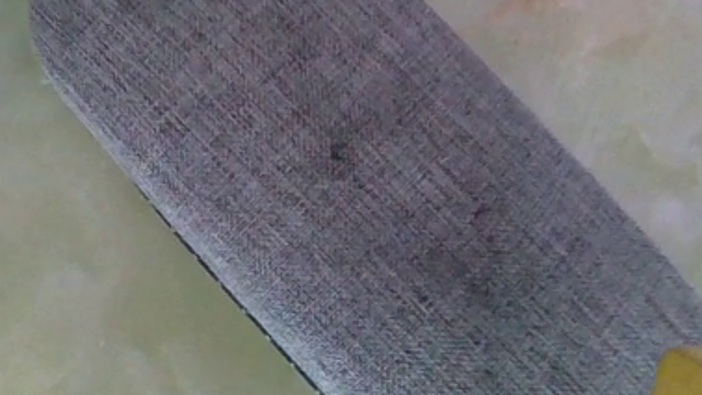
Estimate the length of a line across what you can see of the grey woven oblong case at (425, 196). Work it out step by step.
Physical span ~ 6.3 cm
Endpoints: (273, 341), (522, 105)
Span in the image = sqrt((522 - 273)**2 + (341 - 105)**2) = 343 px
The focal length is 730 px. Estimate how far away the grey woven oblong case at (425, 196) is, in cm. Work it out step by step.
Distance = focal length * physical span / span in the image = 730 * 6.3 / 343 = 13.4 cm
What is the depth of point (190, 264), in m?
0.148
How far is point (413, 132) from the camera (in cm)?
13.2
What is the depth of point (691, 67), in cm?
16.8
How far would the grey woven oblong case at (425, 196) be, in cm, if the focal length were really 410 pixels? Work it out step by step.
Distance = focal length * physical span / span in the image = 410 * 6.3 / 343 = 7.5 cm
